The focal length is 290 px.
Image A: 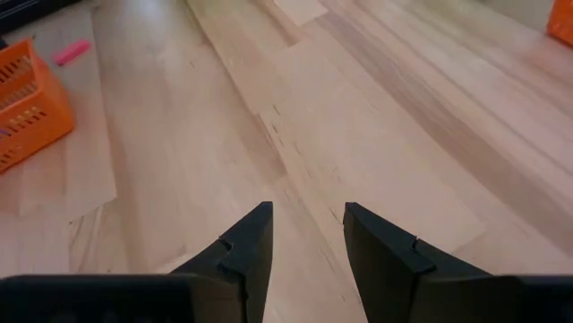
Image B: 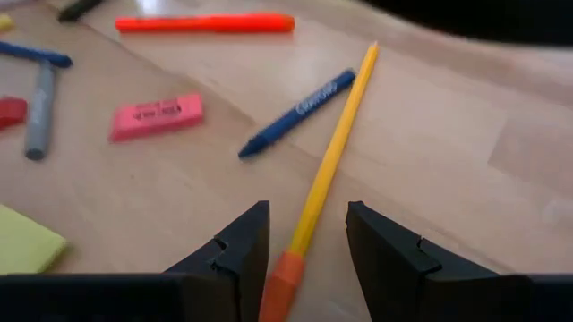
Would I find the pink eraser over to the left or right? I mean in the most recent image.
left
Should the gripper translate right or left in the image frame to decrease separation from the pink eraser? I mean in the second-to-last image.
left
